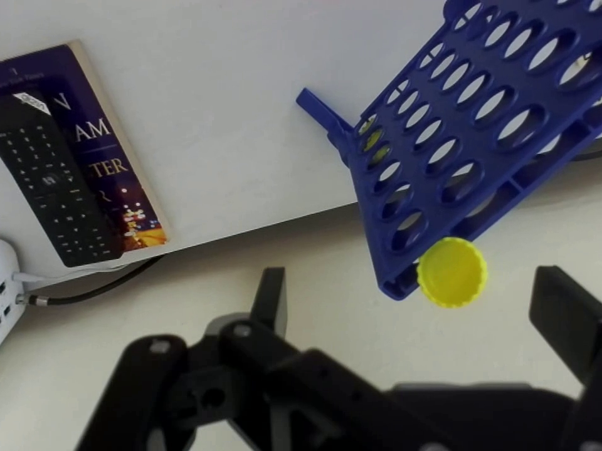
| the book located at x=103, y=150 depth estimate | 41 cm |
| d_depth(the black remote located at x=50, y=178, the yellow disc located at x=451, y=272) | 19 cm |
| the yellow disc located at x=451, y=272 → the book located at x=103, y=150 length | 33 cm |
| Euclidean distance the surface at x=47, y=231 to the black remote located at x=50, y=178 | 5 cm |
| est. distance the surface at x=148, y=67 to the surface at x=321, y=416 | 38 cm |
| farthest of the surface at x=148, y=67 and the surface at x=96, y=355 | the surface at x=96, y=355 |
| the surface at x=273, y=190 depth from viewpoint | 46 cm |
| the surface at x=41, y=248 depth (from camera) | 49 cm |
